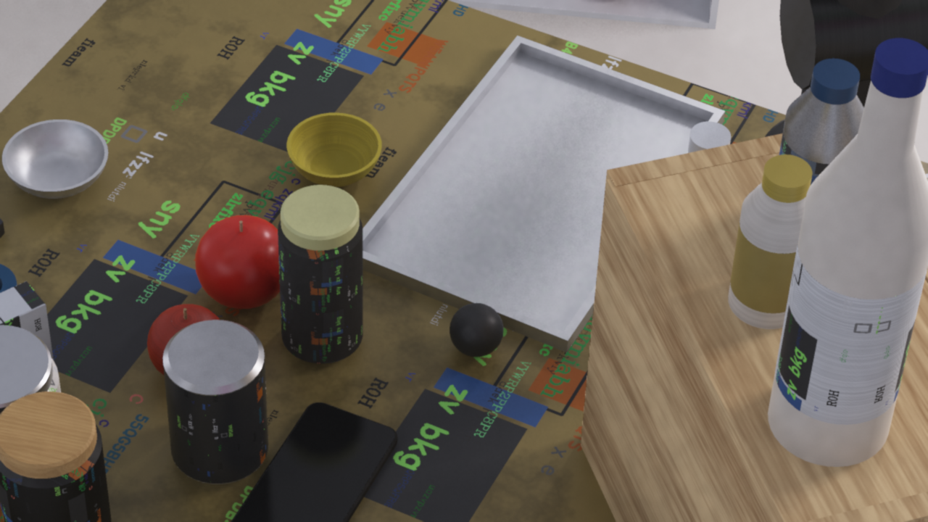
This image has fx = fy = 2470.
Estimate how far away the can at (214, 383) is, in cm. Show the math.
Actual size ~ 12.7 cm
Opposite edges: (211, 320), (221, 484)
Size in pixels = sqrt((221 - 211)**2 + (484 - 320)**2) = 164 px
Distance = focal length * actual size / size in pixels = 2470 * 12.7 / 164 = 191.3 cm
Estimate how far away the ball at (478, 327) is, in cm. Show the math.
Actual size ~ 4.1 cm
Opposite edges: (457, 348), (495, 311)
Size in pixels = sqrt((495 - 457)**2 + (348 - 311)**2) = 53 px
Distance = focal length * actual size / size in pixels = 2470 * 4.1 / 53 = 191.1 cm
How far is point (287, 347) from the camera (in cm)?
194.5
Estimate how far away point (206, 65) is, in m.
2.189
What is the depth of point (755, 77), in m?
3.478
